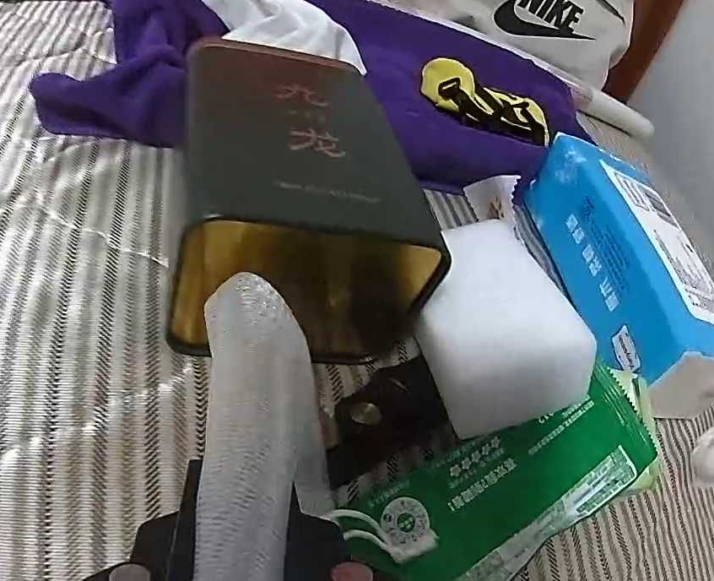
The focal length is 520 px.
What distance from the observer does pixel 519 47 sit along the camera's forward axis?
0.508 m

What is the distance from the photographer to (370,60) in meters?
0.382

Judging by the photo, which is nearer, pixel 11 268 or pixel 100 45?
pixel 11 268

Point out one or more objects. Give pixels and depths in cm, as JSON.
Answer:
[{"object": "blue tissue pack", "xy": [632, 263], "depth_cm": 23.2}, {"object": "white foam block", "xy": [506, 333], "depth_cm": 16.1}, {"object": "white foam sleeve", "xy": [252, 433], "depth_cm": 9.2}, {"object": "dark tin", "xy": [303, 198], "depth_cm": 13.9}, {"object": "purple cloth", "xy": [413, 95], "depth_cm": 36.3}, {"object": "green wipes pack", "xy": [506, 492], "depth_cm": 16.3}]

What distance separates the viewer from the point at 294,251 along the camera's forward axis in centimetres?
13.9

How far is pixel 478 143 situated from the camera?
0.281 m

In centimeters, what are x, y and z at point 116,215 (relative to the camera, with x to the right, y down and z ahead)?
(-9.7, -3.3, 19.5)

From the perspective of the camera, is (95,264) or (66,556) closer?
(66,556)

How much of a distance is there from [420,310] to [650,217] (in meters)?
0.180

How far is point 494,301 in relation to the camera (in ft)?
0.563

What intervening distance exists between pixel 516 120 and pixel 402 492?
0.295m

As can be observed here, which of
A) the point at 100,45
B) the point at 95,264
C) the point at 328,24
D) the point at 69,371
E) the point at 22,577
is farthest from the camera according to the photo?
the point at 100,45

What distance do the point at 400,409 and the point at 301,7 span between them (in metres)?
0.223

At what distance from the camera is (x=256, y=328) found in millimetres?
117

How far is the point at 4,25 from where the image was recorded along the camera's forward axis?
0.897ft

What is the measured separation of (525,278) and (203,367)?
0.380 feet

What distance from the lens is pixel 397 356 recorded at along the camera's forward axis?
0.201 m

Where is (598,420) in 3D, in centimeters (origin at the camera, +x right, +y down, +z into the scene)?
(9.5, 4.6, 18.0)
